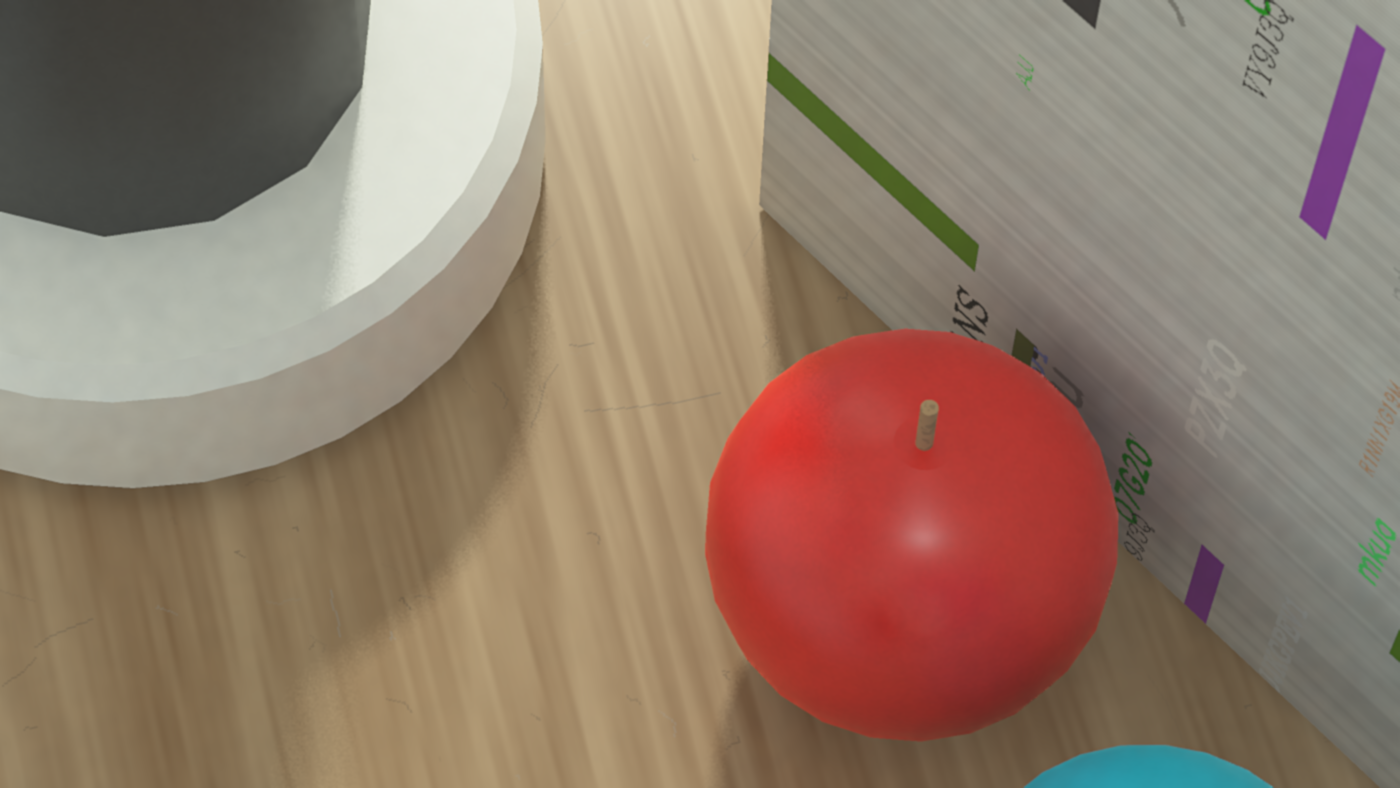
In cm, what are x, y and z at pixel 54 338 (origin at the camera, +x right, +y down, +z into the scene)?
(-9.6, -0.8, 55.3)

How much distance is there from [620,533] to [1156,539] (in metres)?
0.082

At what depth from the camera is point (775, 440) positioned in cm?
53.1

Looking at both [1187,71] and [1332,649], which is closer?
[1187,71]

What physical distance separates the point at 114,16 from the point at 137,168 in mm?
38

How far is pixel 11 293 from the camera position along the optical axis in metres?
0.557

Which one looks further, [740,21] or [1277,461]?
[740,21]

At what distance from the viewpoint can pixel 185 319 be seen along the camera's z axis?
1.822 ft

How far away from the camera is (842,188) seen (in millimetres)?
579

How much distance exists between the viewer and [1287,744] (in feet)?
1.848

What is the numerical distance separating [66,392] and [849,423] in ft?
0.386

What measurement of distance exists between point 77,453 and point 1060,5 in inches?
6.77

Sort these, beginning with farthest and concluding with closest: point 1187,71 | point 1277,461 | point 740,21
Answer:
point 740,21 > point 1277,461 > point 1187,71

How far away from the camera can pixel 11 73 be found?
20.80 inches

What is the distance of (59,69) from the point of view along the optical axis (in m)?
0.524

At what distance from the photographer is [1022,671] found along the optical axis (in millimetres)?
530

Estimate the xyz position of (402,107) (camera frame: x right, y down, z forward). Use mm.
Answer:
(-46, -44, 575)

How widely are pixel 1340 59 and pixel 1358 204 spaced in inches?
0.95

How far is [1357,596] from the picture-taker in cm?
52.7

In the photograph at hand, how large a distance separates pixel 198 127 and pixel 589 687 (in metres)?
0.103

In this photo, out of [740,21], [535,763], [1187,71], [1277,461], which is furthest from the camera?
[740,21]

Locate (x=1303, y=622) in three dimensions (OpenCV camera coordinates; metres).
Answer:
(0.088, 0.033, 0.546)

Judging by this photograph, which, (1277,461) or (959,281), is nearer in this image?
(1277,461)
